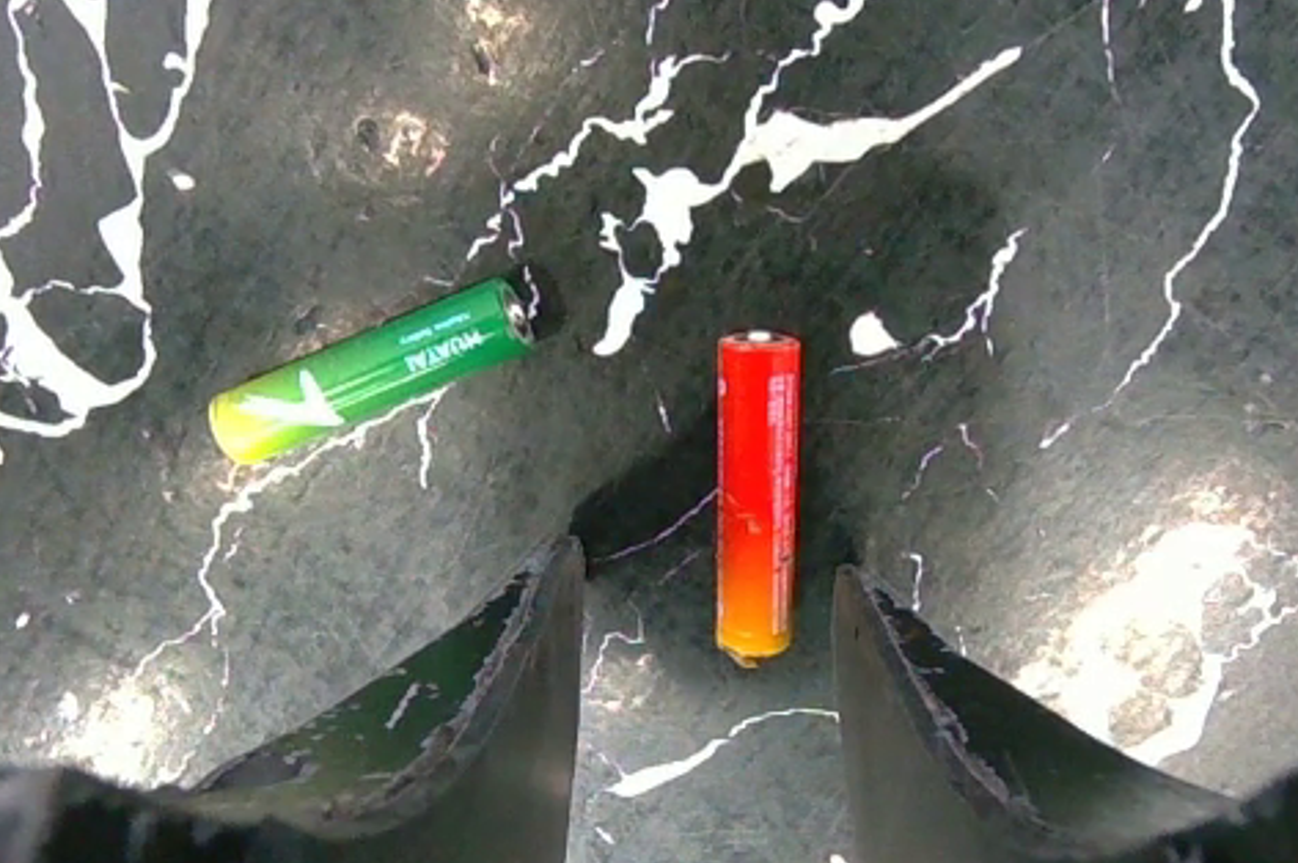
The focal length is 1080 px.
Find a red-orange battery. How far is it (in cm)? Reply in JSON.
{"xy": [757, 364], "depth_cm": 13.4}
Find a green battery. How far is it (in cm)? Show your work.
Location: (353, 380)
Endpoints: (215, 439), (524, 308)
Size in pixels = sqrt((524 - 215)^2 + (439 - 308)^2) = 336 px
Physical size ≈ 4.4 cm
Depth = focal length * physical size / size in pixels = 1080 * 4.4 / 336 = 14.1 cm
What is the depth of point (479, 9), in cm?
13.2
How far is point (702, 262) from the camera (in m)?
0.14
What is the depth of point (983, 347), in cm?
14.2
